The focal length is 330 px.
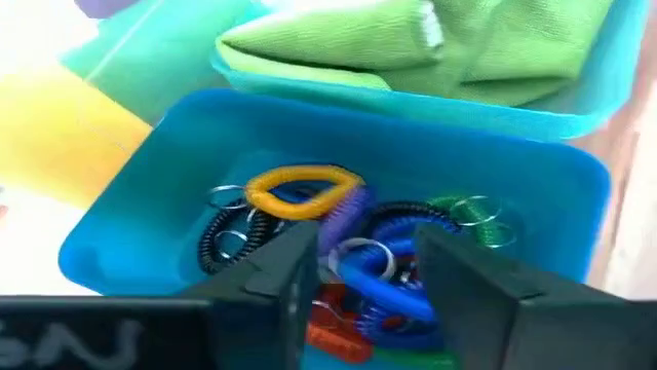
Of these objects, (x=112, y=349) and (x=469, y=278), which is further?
(x=469, y=278)

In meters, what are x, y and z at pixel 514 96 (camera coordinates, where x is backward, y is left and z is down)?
(-0.196, -0.109, -0.056)

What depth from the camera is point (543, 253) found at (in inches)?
6.16

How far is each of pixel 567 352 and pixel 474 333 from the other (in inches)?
0.59

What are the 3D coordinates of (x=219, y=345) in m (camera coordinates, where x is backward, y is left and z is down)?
(-0.047, 0.016, 0.022)

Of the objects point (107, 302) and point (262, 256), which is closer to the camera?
point (107, 302)

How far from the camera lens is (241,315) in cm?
5.5

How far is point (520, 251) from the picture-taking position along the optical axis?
16.1 centimetres

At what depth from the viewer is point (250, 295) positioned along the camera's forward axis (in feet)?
0.21

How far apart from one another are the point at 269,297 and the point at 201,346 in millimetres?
24

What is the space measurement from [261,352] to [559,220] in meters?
0.15

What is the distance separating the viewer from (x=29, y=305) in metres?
0.04

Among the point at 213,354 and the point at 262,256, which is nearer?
the point at 213,354

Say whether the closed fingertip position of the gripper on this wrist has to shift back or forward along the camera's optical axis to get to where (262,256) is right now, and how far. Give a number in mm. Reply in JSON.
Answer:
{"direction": "back", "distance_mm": 25}

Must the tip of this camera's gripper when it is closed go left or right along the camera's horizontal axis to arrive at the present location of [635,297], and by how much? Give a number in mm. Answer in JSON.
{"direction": "right", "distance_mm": 22}

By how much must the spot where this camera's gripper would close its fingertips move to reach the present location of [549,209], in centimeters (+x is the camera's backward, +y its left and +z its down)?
(-5.0, -9.6, -1.0)

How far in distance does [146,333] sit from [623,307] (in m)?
0.05

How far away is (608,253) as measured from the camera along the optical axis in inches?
6.00

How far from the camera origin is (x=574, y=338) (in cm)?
3.7

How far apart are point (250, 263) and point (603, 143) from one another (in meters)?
0.19

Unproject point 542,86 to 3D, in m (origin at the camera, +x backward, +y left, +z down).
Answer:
(-0.194, -0.124, -0.061)

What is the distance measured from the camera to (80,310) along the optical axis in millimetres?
36

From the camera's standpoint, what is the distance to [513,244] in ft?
0.54

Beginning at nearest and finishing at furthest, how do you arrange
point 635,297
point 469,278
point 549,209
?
1. point 635,297
2. point 469,278
3. point 549,209

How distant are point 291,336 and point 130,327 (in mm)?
51

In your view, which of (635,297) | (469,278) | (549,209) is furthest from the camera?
(549,209)

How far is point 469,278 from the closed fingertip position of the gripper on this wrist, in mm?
47
